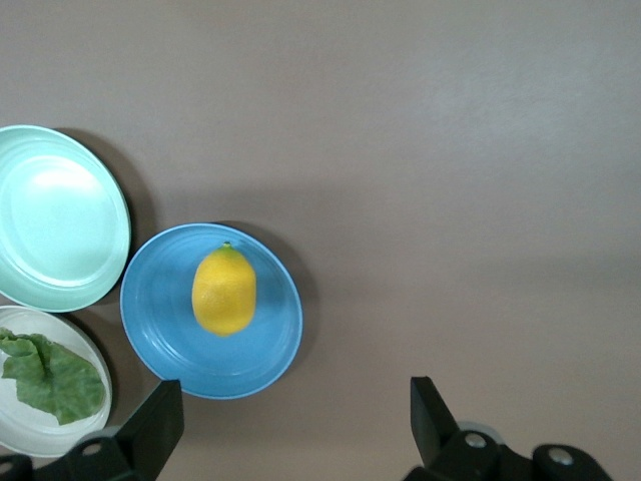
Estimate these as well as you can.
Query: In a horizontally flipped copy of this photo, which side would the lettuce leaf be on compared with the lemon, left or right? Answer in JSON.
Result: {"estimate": "right"}
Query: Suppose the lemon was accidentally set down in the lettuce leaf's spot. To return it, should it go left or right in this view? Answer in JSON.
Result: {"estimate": "right"}
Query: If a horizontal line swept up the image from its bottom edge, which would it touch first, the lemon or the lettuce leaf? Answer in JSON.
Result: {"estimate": "the lettuce leaf"}
